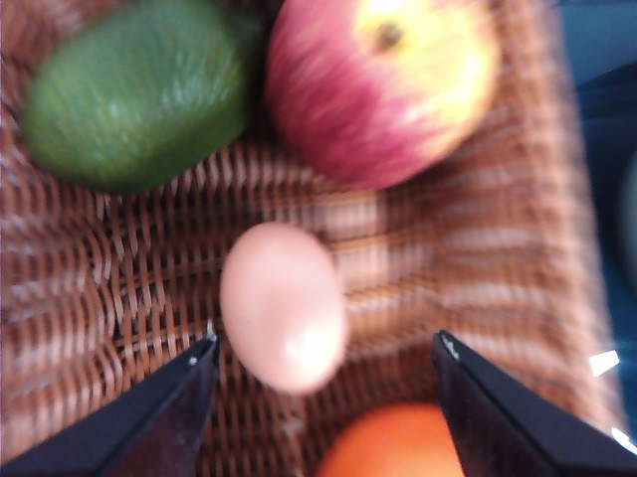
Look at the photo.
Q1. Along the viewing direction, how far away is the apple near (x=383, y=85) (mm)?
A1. 121

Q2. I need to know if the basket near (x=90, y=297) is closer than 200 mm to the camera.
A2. yes

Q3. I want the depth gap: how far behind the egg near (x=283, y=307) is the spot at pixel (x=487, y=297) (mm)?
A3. 27

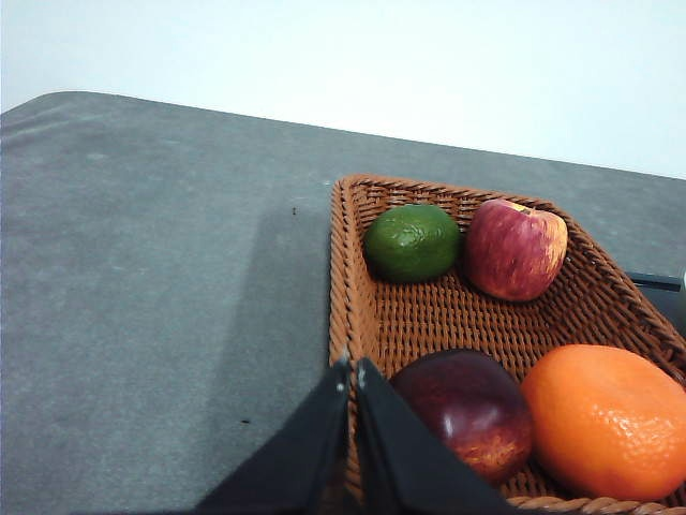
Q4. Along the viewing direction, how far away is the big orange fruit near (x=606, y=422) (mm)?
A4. 208

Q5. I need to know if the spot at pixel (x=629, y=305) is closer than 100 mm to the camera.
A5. no

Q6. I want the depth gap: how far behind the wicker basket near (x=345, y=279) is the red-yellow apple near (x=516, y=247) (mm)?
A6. 65

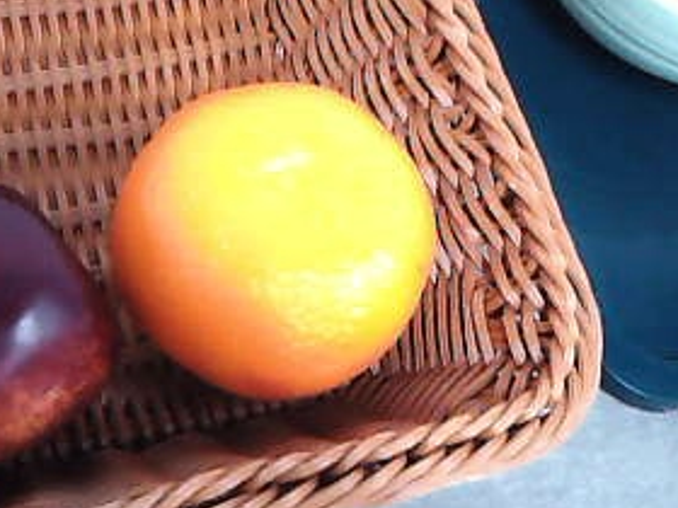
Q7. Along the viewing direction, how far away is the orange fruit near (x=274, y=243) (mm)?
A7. 239

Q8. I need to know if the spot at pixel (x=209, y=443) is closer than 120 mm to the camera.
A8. no

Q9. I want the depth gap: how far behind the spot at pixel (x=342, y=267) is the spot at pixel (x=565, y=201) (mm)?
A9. 101

